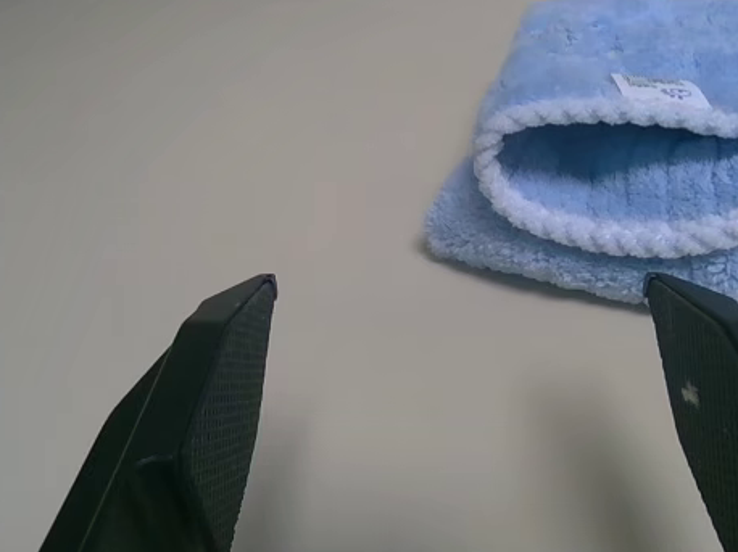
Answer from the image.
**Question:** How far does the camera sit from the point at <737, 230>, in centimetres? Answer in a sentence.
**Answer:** From where the picture was taken, the point at <737, 230> is about 16 cm away.

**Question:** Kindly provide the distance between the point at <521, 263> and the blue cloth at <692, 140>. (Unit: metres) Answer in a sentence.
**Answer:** The vector from the point at <521, 263> to the blue cloth at <692, 140> has a length of 0.06 m.

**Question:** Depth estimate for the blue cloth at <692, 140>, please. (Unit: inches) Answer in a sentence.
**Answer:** The blue cloth at <692, 140> has a depth from the camera of 7 in.

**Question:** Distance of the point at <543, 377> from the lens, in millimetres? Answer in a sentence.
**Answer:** The point at <543, 377> lies at roughly 190 mm from the camera.

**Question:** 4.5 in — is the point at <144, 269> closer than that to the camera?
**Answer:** no

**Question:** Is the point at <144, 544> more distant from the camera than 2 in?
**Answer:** yes

